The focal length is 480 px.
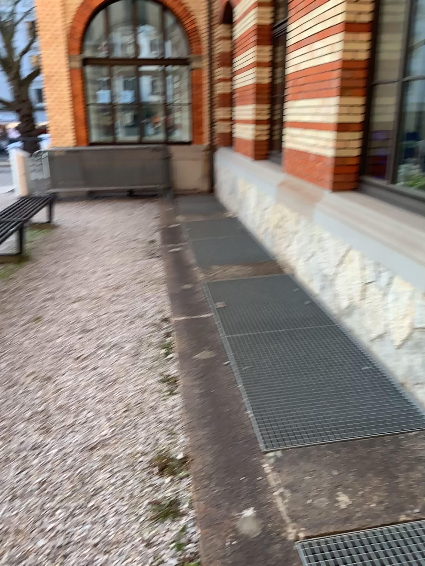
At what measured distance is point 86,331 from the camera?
382 cm

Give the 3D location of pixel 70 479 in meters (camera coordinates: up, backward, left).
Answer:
(-0.93, -2.26, 0.67)

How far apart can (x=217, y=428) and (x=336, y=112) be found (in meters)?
3.04

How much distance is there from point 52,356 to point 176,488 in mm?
1627

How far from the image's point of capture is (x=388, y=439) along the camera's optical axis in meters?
2.41

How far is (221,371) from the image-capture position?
124 inches

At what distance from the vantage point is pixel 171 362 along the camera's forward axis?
3.31 m

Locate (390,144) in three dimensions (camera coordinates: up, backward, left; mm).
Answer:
(1134, -3896, -1456)

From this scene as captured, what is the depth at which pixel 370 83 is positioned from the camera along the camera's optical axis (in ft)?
13.4

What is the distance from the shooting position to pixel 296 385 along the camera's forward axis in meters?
2.94

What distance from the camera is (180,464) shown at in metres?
2.35

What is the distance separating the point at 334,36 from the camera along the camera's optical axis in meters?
4.20

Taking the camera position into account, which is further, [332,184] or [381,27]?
[332,184]

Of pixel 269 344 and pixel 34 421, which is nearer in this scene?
pixel 34 421

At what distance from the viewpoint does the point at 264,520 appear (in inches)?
78.1

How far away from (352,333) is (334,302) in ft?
1.95

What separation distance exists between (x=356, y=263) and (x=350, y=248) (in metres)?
0.18

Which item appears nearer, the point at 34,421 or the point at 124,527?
the point at 124,527

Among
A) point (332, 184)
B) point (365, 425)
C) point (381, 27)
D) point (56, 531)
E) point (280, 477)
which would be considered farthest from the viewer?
point (332, 184)

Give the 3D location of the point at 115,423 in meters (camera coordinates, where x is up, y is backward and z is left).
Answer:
(-0.79, -2.67, 0.54)

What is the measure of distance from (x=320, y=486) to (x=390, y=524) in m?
0.32

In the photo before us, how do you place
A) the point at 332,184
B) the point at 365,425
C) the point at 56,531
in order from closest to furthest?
1. the point at 56,531
2. the point at 365,425
3. the point at 332,184

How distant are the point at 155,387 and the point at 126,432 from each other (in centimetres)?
46
